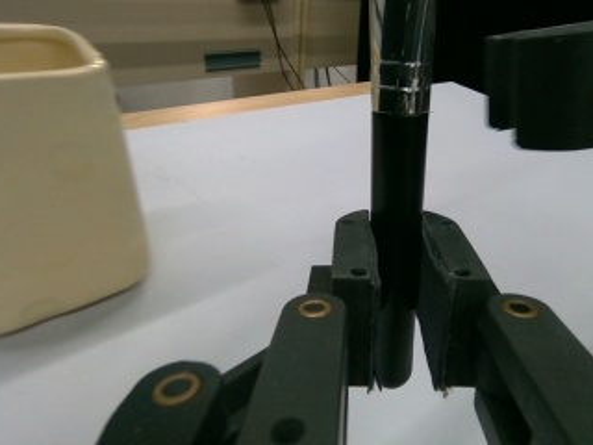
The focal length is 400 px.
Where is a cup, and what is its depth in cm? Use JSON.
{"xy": [34, 186], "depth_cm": 14.5}
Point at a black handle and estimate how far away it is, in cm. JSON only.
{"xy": [395, 167], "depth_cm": 7.9}
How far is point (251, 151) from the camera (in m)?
0.35
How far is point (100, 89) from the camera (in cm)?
14.9
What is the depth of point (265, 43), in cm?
148.7
